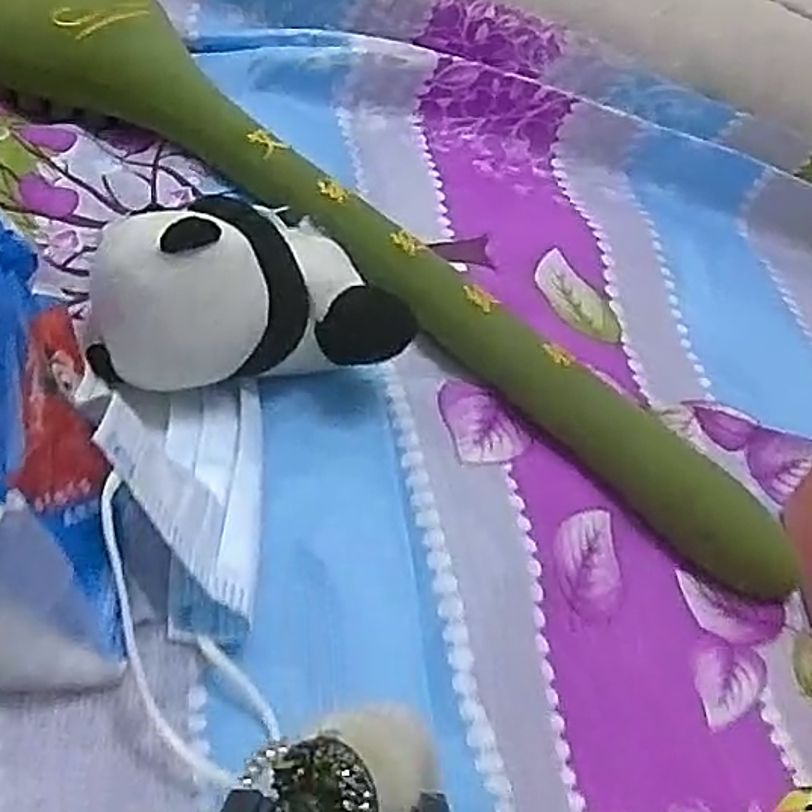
Operator: In the real world, how wide is the small panda at (201, 294)?
Robot: 6.1 centimetres wide.
Operator: Could you estimate how far the small panda at (201, 294) is from the camera?
Robot: Its depth is about 34.0 centimetres.
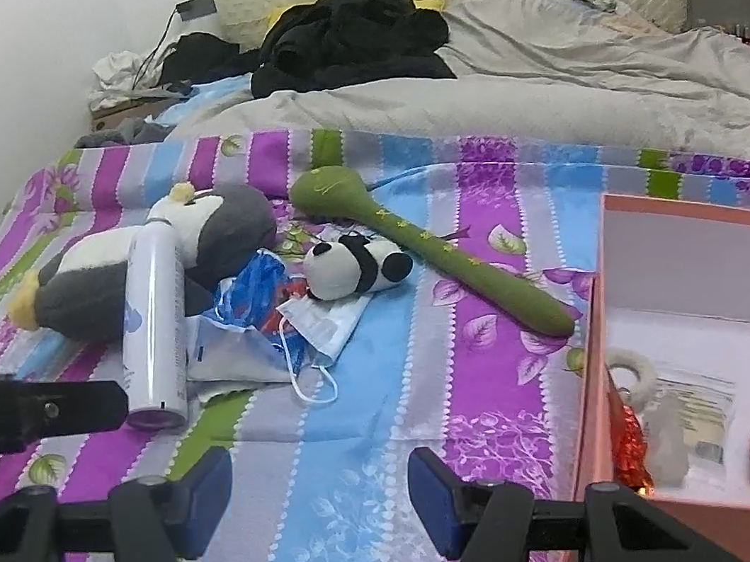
Operator: In the real world, how wide is the small panda plush at (355, 264)?
Robot: 6.2 centimetres wide.
Operator: Could you estimate how far the long green plush at (324, 190) is from the camera?
Robot: Its depth is about 66.9 centimetres.
